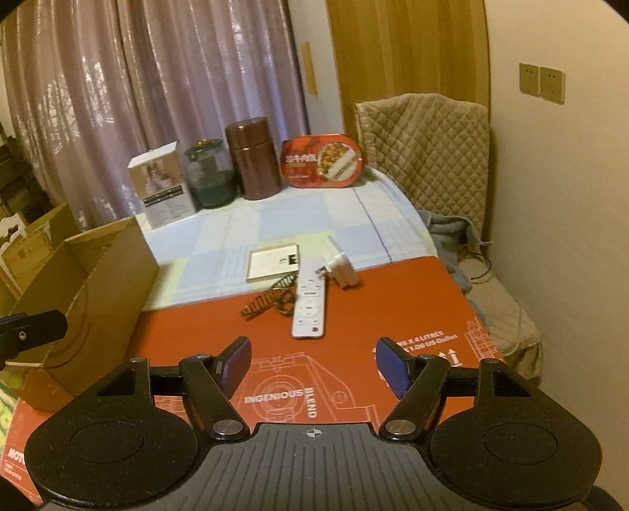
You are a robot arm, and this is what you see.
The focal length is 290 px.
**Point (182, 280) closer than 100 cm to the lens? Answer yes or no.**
Yes.

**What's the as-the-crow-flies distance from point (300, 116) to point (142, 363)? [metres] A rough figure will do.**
1.57 m.

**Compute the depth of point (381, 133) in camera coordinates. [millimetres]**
688 mm.

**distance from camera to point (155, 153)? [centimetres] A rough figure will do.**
61 cm.

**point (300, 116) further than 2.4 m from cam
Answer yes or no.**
No.

